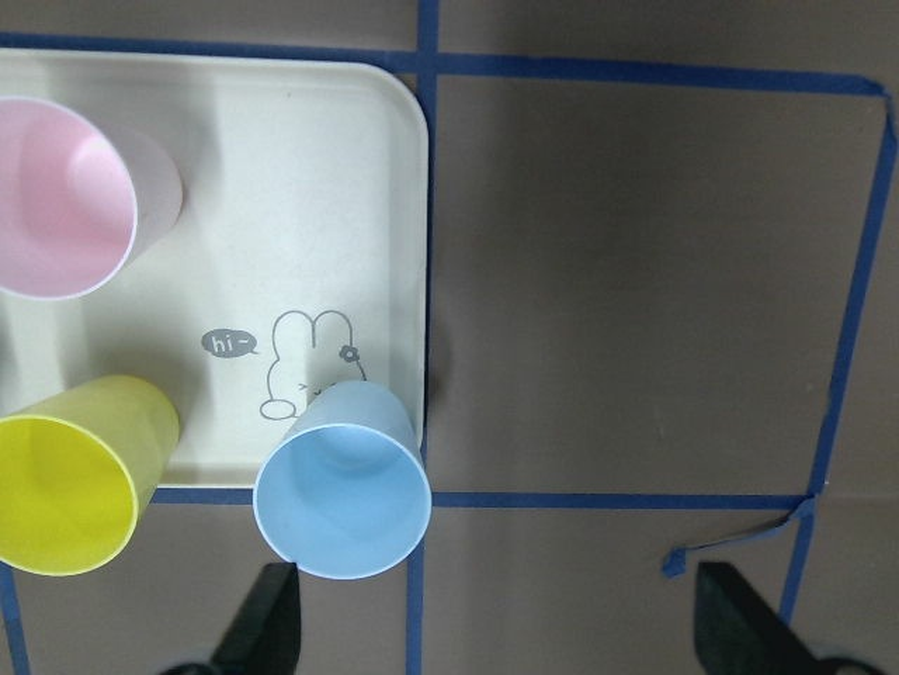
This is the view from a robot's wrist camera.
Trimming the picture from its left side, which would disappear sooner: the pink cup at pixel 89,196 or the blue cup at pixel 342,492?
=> the pink cup
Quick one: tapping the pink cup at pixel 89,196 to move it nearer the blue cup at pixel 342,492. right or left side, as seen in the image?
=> left
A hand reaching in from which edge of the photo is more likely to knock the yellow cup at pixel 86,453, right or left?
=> left
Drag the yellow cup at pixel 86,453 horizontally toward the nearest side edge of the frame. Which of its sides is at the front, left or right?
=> left
